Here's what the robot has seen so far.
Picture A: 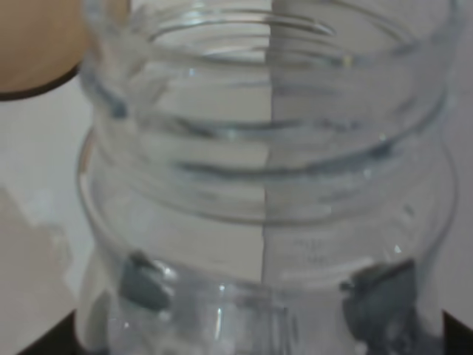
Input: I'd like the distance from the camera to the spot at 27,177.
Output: 20.1 cm
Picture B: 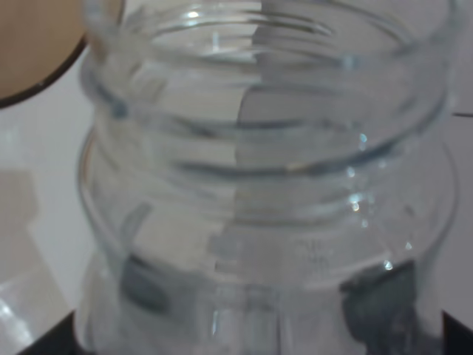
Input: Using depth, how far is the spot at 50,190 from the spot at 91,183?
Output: 2.1 cm
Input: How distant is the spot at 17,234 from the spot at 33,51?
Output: 8.2 cm
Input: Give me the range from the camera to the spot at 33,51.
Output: 19.7 cm
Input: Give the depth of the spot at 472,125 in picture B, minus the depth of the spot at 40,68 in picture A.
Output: 6.3 cm
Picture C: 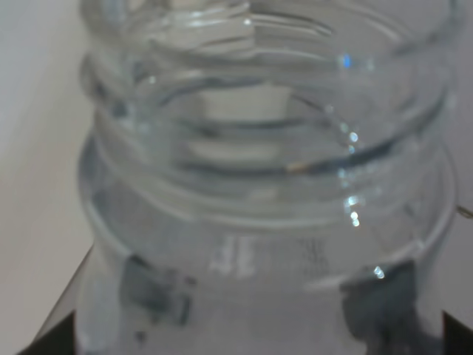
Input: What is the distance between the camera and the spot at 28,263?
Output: 28.1 cm
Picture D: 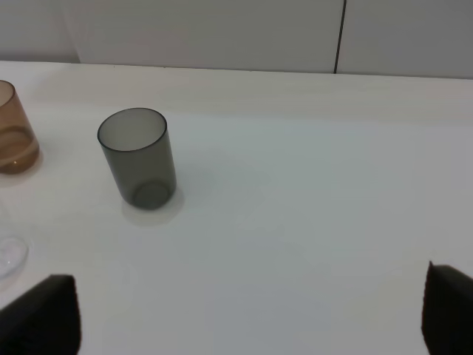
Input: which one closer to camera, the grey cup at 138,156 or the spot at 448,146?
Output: the grey cup at 138,156
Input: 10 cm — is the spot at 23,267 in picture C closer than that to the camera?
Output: no
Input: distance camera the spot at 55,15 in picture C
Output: 20.8 cm
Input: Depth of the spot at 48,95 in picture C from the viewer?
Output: 22.7 cm
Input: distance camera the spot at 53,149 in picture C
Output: 24.7 cm
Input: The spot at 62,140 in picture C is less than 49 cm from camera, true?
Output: yes
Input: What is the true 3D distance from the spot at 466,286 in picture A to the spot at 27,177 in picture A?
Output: 22.1 cm
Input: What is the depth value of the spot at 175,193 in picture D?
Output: 50.5 cm
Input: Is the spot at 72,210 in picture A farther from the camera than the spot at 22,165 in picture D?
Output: no
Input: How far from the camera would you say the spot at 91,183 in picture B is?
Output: 22.9 cm
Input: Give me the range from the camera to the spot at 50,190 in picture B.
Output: 21.4 cm
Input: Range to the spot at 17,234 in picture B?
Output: 20.2 cm
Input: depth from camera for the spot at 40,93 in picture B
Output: 20.3 cm
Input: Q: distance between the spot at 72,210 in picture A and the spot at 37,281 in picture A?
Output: 3.6 cm
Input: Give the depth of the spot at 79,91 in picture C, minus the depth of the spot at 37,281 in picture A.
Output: 4.0 cm
